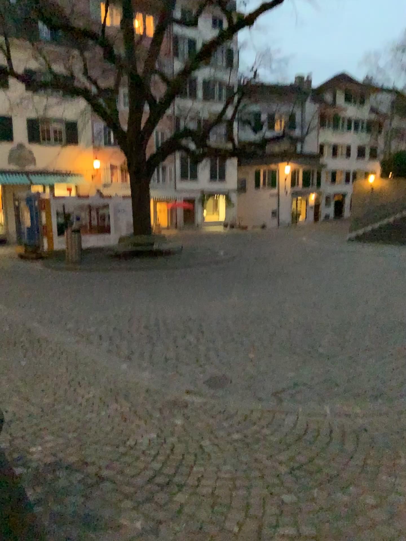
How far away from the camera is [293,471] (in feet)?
9.00

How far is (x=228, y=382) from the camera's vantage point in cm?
439

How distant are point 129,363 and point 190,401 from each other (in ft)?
4.15

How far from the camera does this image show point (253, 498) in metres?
2.42

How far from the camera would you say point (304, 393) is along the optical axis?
4.09 metres

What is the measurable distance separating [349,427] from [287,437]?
0.52 metres

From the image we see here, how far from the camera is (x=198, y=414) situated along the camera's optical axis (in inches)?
144

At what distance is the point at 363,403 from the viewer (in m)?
3.82

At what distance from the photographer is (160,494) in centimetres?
243

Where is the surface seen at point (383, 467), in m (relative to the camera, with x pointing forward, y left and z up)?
(2.80, -1.13, -1.27)

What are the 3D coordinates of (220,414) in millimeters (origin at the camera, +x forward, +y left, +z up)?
(3662, -146, -1229)

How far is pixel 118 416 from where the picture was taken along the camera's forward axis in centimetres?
358

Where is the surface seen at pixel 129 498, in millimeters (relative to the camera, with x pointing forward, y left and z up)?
(2371, 389, -1245)

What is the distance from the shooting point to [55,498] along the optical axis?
2328 millimetres
